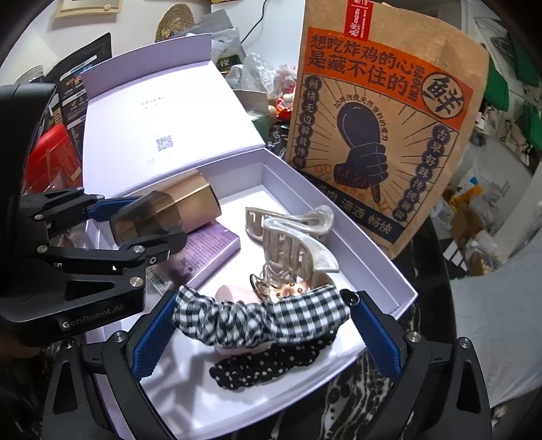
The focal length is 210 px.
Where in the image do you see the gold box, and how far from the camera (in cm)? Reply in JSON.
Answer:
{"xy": [200, 199], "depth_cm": 18.4}

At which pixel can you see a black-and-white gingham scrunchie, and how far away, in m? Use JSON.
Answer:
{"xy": [261, 321], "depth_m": 0.082}

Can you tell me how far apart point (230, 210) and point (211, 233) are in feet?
0.166

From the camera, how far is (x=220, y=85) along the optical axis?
0.242m

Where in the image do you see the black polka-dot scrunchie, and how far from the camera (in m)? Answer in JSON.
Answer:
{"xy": [271, 361], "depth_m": 0.118}

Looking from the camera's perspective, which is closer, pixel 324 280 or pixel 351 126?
pixel 324 280

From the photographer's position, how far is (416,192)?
0.452ft

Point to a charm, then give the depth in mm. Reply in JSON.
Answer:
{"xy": [288, 287], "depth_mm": 135}

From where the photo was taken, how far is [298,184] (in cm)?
20.2

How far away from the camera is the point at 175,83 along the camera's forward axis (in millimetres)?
227

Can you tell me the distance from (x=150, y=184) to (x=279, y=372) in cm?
20.7

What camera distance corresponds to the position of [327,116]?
0.157 m

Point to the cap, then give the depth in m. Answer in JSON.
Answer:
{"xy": [147, 219], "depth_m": 0.130}

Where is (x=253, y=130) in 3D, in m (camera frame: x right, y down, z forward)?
(-0.017, -0.122, 0.233)

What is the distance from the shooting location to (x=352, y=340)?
14.5cm

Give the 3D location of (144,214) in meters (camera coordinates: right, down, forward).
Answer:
(-0.087, -0.012, 0.130)

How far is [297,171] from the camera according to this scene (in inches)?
8.41

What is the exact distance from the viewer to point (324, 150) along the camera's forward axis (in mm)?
179

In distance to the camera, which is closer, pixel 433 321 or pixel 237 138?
pixel 433 321

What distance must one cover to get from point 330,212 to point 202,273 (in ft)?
0.397

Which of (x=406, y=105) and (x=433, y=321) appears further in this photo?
(x=433, y=321)

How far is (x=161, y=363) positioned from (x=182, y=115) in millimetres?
266
